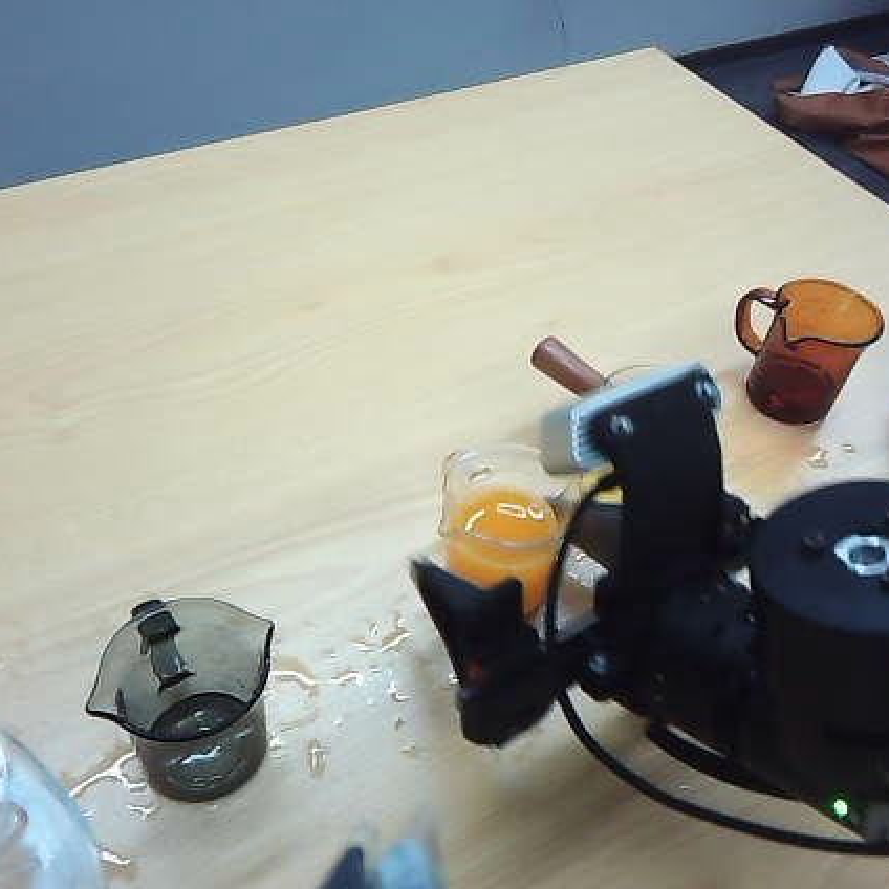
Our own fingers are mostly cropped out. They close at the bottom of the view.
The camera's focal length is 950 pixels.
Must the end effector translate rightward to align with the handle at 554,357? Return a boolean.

true

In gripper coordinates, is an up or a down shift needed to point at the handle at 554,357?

down

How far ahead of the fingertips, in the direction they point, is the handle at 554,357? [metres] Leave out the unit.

0.409

